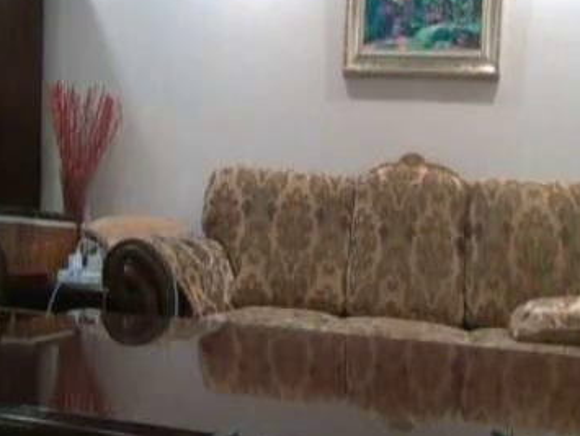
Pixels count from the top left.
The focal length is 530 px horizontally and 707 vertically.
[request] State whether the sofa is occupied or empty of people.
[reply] The sofa is empty of people.
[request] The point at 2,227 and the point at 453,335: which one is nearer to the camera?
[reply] the point at 453,335
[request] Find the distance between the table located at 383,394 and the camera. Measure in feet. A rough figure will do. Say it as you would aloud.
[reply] three feet
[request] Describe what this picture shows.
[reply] A patterned sofa with a carved wooden frame stands against a pale wall beneath a gold-framed painting, with a glossy dark table in front and a bunch of red sticks to the left.
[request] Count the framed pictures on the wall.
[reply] There is one framed picture on the wall.
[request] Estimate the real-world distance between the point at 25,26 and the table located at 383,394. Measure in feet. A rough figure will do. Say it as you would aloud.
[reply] ten feet
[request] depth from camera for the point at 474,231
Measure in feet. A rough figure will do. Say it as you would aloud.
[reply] eight feet
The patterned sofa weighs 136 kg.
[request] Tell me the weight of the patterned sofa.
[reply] The patterned sofa weighs 136 kg.
